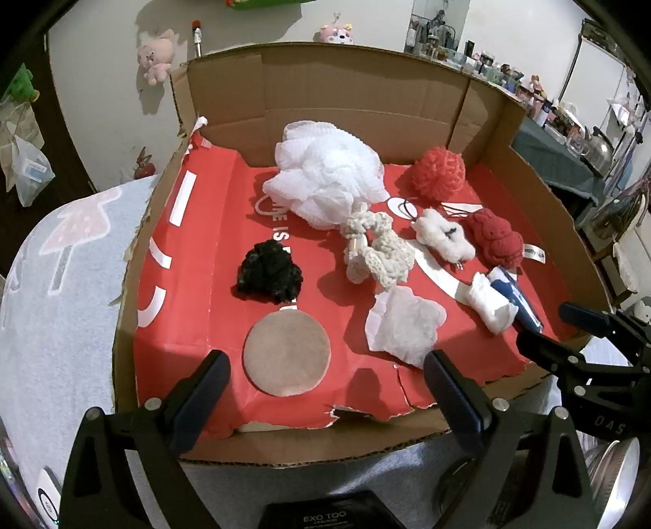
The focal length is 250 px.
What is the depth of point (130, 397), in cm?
7.6
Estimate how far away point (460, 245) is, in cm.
19.0
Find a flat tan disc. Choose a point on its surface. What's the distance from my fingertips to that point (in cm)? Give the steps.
Where the fingertips would meet: at (325, 347), depth ≈ 13.1 cm
Flat tan disc: at (287, 354), depth ≈ 14.2 cm
Forward = object depth - fingertip depth = 14.2 - 13.1 = 1.1 cm
Right of the fingertips ≈ -2.3 cm
Down from the fingertips ≈ 0.7 cm
Distance = sqrt(forward^2 + right^2 + down^2) = sqrt(1.1^2 + (-2.3)^2 + 0.7^2) = 2.6 cm
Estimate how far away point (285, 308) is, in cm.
16.6
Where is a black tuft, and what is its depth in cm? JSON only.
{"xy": [268, 272], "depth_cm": 14.6}
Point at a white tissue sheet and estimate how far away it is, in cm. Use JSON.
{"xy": [404, 326], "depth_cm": 14.9}
